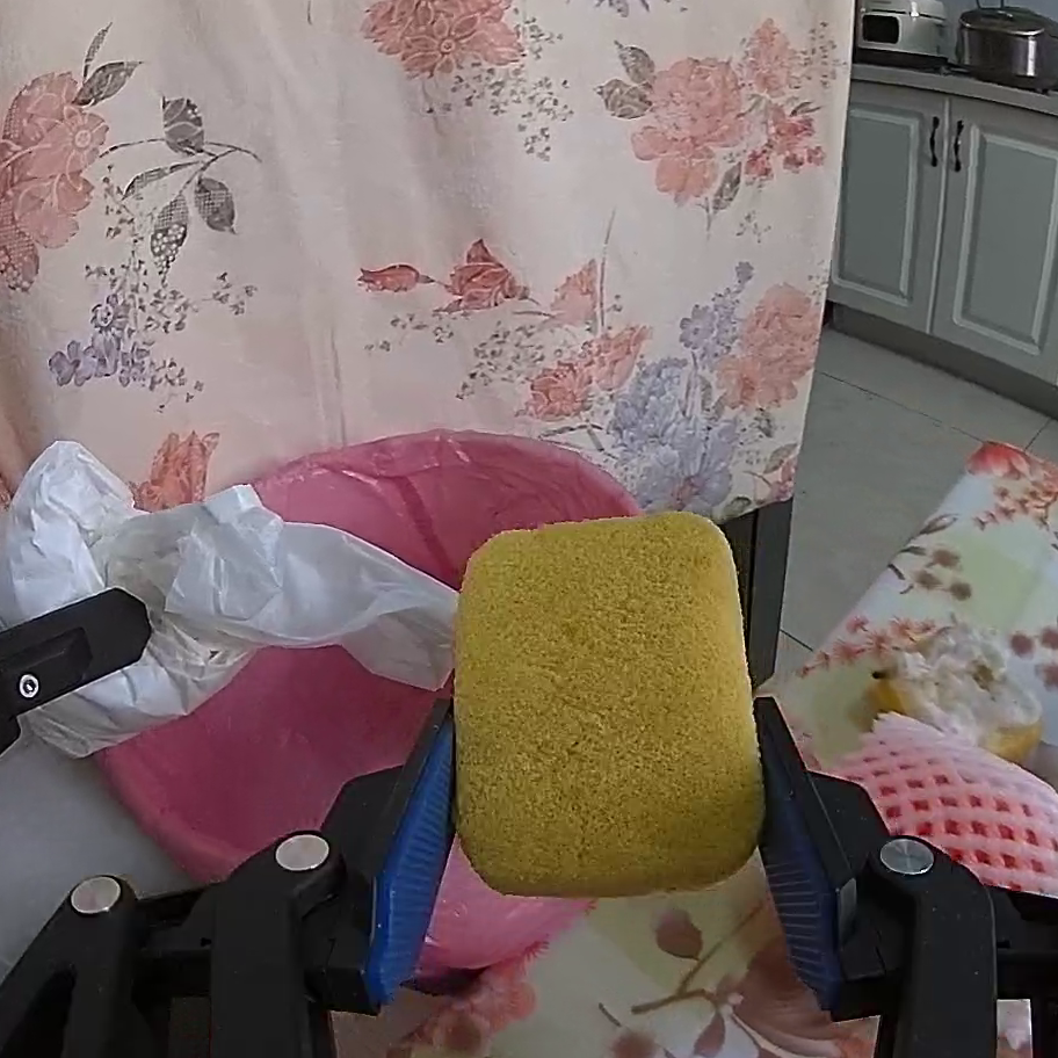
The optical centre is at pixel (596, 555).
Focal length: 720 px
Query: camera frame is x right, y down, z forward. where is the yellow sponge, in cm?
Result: [0.1, 2.5, 10.8]
